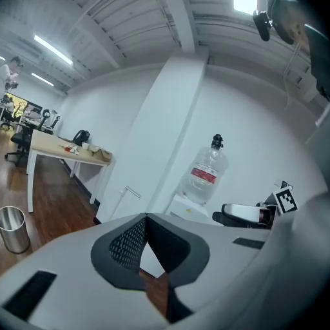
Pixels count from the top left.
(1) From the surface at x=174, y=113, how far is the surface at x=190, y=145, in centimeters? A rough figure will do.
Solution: Close to 38 centimeters.
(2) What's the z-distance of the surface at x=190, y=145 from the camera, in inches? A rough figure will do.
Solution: Approximately 41 inches.
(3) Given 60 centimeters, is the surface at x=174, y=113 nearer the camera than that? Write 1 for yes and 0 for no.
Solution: 0
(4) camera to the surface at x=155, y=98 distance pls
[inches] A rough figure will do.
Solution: The camera is 37 inches from the surface at x=155, y=98.
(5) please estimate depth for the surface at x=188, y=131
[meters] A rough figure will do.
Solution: It's about 1.07 meters away.
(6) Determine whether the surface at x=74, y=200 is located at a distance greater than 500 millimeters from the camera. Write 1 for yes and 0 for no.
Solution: 1
